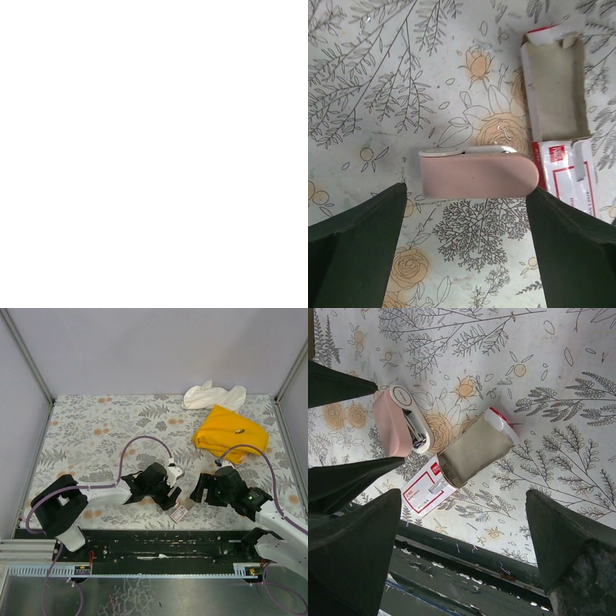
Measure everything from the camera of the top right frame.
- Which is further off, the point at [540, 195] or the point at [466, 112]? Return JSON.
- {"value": "point at [466, 112]"}
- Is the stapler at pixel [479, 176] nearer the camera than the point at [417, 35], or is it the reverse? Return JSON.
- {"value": "stapler at pixel [479, 176]"}
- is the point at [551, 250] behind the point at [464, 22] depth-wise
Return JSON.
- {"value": false}
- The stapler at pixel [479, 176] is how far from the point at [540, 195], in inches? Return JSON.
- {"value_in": 1.2}
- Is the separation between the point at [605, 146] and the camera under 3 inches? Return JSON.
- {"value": false}
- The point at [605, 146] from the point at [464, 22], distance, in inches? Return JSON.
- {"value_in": 5.2}
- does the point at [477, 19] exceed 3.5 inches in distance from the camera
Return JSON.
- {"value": true}
